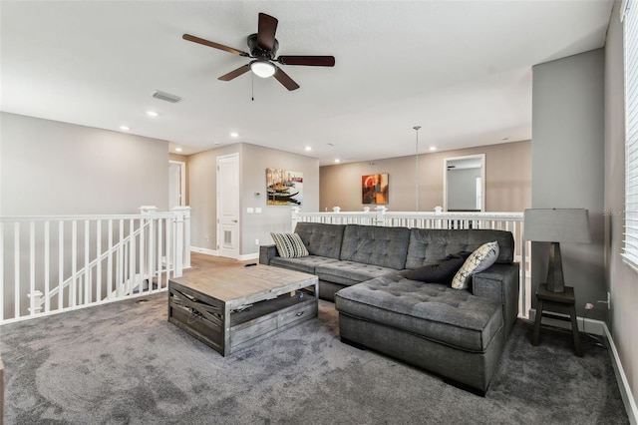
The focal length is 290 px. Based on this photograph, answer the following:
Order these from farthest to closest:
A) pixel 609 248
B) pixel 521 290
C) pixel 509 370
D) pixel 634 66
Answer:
1. pixel 521 290
2. pixel 609 248
3. pixel 509 370
4. pixel 634 66

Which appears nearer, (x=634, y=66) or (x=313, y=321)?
(x=634, y=66)

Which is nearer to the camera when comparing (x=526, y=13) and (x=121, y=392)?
(x=121, y=392)

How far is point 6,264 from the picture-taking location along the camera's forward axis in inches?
176

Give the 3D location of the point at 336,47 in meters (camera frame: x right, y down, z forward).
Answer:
(0.16, -1.49, 2.66)

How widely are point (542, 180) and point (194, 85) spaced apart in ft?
12.8

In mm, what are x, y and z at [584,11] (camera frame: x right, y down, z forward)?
(1972, -1491, 2188)

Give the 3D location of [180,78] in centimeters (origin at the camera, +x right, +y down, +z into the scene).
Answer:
(-155, -151, 331)

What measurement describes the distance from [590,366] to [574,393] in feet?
1.58

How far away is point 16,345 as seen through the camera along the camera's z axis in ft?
7.50

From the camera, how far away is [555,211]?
2.30 meters

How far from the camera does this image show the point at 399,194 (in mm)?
8102

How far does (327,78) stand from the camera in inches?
129

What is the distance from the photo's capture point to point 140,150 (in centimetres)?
593

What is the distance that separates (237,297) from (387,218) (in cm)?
303

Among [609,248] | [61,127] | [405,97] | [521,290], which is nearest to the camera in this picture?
[609,248]

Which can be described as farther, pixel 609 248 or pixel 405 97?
pixel 405 97

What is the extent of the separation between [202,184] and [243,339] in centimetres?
603

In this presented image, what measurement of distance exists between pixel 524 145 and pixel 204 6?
660 centimetres

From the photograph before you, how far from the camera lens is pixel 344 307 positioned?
2322 millimetres

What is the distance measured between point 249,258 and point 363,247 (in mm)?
3519

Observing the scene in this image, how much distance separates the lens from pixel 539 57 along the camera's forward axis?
2.82m

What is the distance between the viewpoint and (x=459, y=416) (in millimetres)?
1556
